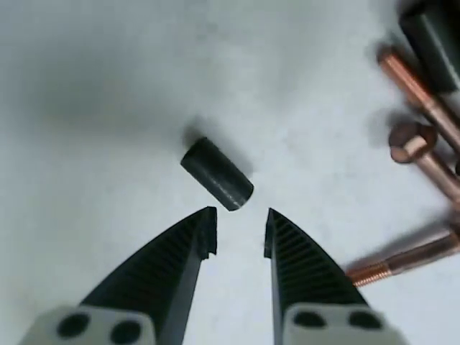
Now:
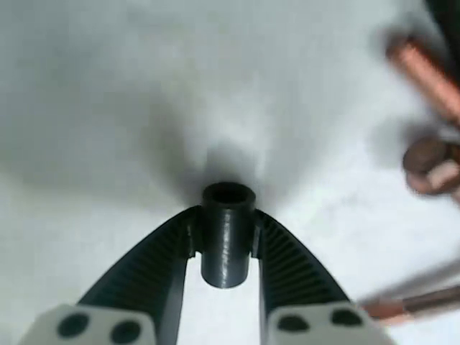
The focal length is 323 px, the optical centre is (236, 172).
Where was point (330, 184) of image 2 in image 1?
[334, 159]
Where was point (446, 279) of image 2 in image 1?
[420, 241]
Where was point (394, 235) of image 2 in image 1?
[380, 202]
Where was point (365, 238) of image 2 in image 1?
[358, 205]
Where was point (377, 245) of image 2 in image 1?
[367, 210]
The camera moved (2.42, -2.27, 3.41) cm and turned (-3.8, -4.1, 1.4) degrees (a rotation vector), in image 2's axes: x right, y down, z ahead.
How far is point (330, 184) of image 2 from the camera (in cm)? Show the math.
Match in image 1: (334, 159)
Lens distortion: small
Corrected for the turn = (334, 159) rotated by (3.8, 4.1, -1.4) degrees = (360, 134)
Shift in y = 134 − 184 = -50 px
Pixels from centre = 134 − 172 = -38 px
Depth = (focal length × move down − pixels from centre × move ahead) ÷ shift = (323 × (-2.27) − (-38) × 3.41) ÷ (-50) = (-733.21 − (-129.58)) ÷ (-50) = -603.63 ÷ (-50) = 12.1 cm
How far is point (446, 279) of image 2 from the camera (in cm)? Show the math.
Match in image 1: (420, 241)
Lens distortion: small
Corrected for the turn = (420, 241) rotated by (3.8, 4.1, -1.4) degrees = (451, 217)
Shift in y = 217 − 279 = -62 px
Pixels from centre = 217 − 172 = 45 px
Depth = (focal length × move down − pixels from centre × move ahead) ÷ shift = (323 × (-2.27) − 45 × 3.41) ÷ (-62) = (-733.21 − 153.45) ÷ (-62) = -886.66 ÷ (-62) = 14.3 cm
